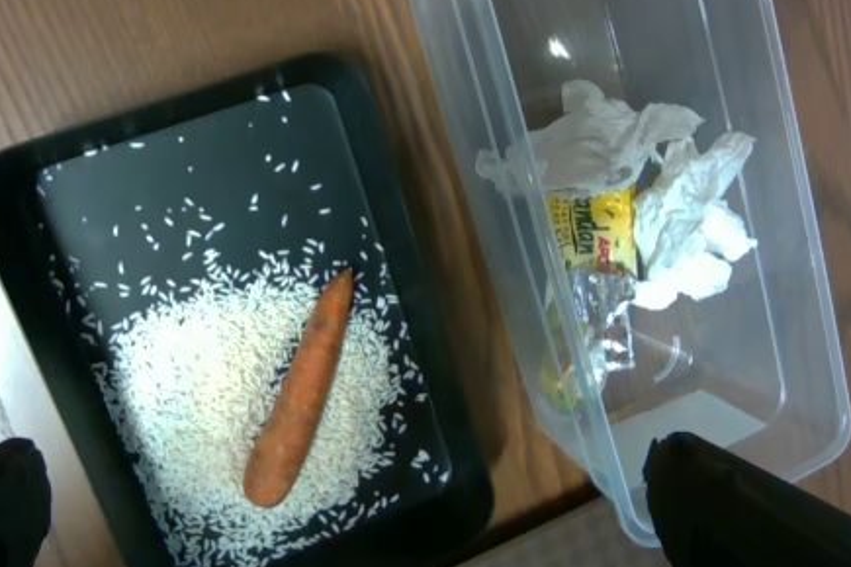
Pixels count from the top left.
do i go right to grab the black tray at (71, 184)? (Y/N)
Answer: N
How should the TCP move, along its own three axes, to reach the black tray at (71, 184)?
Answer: left 0.136 meters; down 0.040 meters; forward 0.227 meters
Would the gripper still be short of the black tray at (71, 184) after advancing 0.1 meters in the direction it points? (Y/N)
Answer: Y
